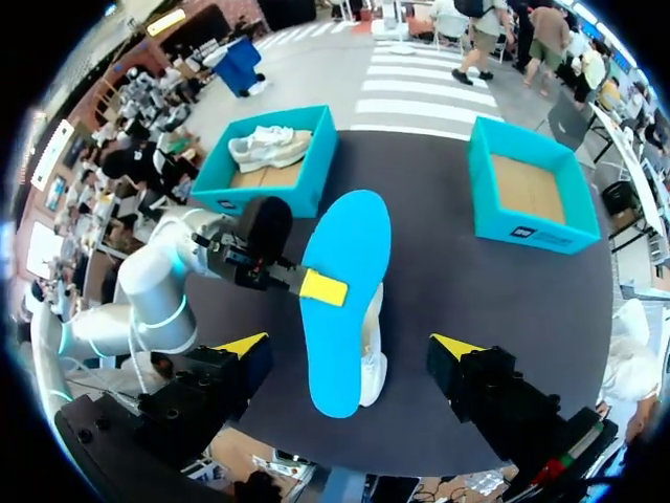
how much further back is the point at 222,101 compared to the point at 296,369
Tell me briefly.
Looks like 1.92 meters.
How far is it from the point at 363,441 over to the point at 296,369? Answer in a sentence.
My estimate is 0.25 meters.
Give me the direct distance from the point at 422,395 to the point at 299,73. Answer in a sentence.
The distance is about 3.41 meters.
